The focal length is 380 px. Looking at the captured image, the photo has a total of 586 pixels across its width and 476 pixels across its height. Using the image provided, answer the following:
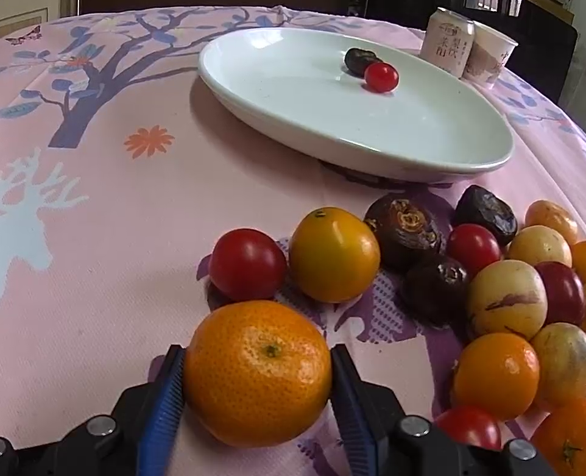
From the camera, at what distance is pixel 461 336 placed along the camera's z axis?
0.158 meters

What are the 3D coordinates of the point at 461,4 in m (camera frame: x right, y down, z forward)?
(1.237, -1.669, 2.099)

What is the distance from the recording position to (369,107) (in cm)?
29.3

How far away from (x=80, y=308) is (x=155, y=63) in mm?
265

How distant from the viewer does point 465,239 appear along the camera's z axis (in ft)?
0.563

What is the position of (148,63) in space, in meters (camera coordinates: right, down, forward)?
(-0.131, -0.166, 0.306)

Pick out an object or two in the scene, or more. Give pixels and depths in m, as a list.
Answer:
- tablecloth (19,288): 0.130 m
- large orange (260,373): 0.093 m
- white plate (321,117): 0.261 m

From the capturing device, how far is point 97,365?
0.118 m

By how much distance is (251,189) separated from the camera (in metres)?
0.202

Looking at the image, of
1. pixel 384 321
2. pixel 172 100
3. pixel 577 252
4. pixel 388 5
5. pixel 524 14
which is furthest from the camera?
pixel 388 5

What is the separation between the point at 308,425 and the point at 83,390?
0.262ft

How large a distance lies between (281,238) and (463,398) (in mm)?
109

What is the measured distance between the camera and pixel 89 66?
303mm

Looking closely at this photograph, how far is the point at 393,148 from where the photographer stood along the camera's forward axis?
24.9cm

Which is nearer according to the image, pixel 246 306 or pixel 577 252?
pixel 246 306

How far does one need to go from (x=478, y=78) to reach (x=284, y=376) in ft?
1.678

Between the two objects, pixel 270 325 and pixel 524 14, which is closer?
pixel 270 325

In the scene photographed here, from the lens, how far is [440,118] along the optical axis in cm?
30.8
